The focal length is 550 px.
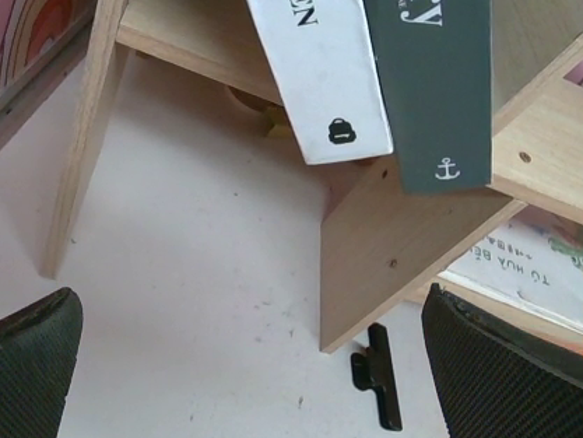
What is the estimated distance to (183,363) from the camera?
434mm

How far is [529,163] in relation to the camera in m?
0.340

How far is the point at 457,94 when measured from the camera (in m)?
0.216

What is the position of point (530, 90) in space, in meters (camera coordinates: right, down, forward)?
(0.114, -0.062, 0.271)

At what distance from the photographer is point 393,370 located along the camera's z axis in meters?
0.526

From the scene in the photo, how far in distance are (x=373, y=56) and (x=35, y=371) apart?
6.08 inches

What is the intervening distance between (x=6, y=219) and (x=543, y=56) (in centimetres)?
39.6

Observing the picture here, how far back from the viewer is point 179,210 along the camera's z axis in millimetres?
519

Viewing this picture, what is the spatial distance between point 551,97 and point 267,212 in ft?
0.912

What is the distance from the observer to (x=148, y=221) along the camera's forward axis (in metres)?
0.496

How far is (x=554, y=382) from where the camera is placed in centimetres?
8.6

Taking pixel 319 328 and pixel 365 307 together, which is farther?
pixel 319 328

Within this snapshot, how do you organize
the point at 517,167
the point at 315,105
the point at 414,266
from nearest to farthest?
the point at 315,105, the point at 517,167, the point at 414,266

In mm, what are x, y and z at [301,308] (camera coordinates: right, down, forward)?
(9, 85, 519)

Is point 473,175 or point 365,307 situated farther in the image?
point 365,307

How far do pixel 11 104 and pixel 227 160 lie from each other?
0.236 metres

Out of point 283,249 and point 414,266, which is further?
point 283,249

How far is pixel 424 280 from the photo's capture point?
411 millimetres

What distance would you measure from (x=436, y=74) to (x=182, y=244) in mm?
338

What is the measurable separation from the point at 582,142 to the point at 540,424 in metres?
0.350

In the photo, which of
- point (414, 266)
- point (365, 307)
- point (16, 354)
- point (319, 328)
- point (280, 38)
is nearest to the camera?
point (16, 354)

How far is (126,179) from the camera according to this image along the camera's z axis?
512 millimetres

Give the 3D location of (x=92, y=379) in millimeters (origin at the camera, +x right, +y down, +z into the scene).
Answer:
(-147, 119, 394)
